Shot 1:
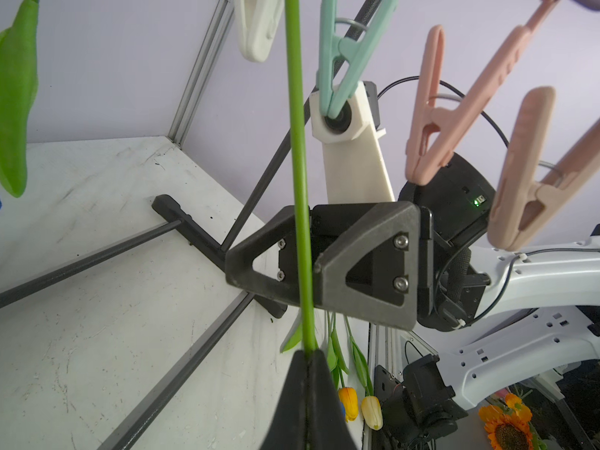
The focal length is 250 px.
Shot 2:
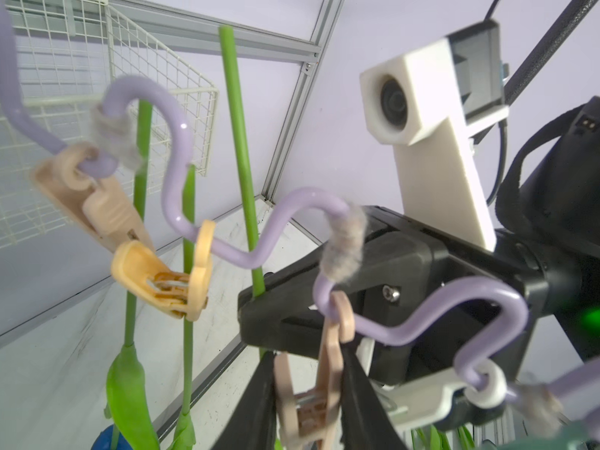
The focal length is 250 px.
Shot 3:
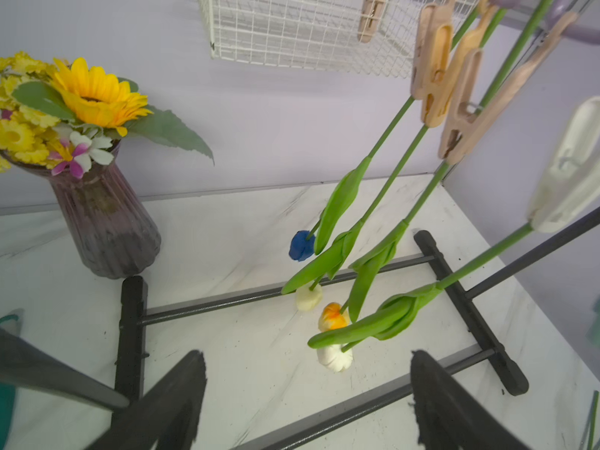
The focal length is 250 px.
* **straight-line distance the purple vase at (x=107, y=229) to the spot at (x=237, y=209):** 22.9 centimetres
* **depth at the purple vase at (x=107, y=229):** 33.4 centimetres
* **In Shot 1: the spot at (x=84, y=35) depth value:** 41.8 centimetres
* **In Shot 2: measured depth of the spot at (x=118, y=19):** 23.3 centimetres
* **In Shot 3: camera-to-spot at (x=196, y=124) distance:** 44.3 centimetres
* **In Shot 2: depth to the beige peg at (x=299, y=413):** 7.9 centimetres
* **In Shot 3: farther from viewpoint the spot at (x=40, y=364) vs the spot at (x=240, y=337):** The spot at (x=240, y=337)
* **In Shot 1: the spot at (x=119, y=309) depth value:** 33.9 centimetres
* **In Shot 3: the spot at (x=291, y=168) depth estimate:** 58.4 centimetres
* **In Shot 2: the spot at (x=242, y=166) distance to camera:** 9.0 centimetres
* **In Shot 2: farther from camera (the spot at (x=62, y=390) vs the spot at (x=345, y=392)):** The spot at (x=62, y=390)
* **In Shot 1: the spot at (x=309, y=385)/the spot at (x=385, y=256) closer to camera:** The spot at (x=309, y=385)
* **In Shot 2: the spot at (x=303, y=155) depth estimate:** 71.4 centimetres
